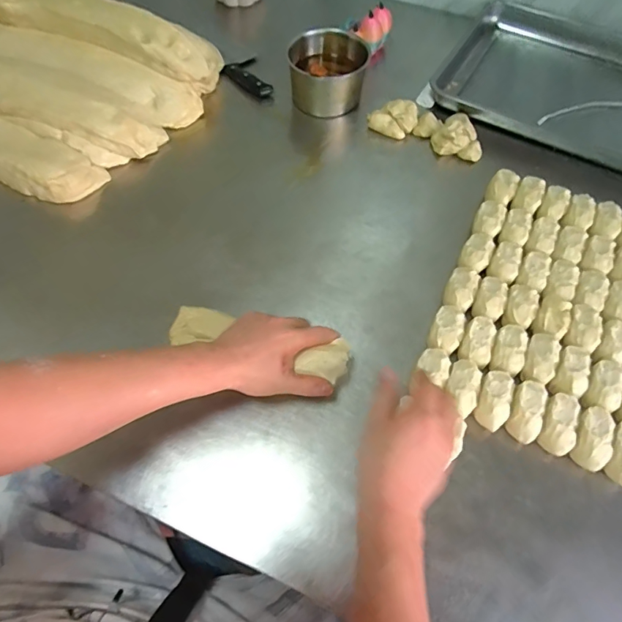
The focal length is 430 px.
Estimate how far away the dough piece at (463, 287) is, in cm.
62.4
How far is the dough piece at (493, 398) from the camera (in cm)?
54.8
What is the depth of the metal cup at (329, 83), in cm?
85.8
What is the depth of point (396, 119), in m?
0.807
